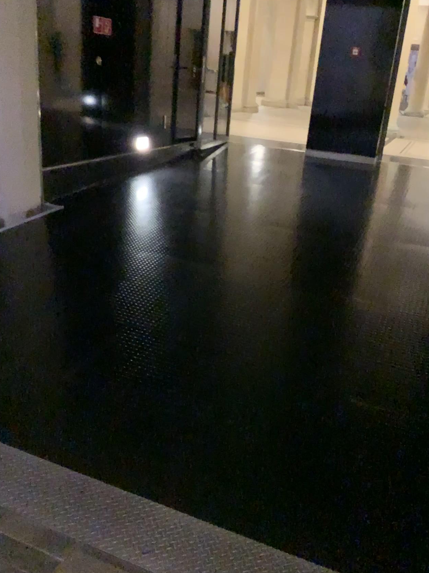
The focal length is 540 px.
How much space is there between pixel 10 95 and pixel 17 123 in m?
0.24

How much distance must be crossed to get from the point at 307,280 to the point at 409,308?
73cm

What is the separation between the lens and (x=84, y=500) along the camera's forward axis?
78.3 inches

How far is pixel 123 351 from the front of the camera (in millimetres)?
2912

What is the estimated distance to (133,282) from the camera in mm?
3704

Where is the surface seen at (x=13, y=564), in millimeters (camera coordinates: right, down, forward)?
(-631, 869, 1740)

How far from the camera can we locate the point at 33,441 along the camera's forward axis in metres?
2.25

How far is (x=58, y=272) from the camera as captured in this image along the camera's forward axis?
3.77 metres

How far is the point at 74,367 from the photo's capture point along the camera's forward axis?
9.05ft

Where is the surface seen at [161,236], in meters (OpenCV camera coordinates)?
(-0.44, -0.42, 4.53)

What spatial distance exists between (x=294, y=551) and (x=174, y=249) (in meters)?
2.80

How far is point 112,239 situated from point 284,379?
221 cm

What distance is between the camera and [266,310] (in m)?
3.44

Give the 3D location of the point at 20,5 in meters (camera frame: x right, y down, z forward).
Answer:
(-1.58, -2.29, 4.41)

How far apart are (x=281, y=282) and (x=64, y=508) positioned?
7.46 ft

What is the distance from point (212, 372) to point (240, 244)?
185cm

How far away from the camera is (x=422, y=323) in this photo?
3.35 metres

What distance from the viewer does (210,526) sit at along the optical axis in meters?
1.91
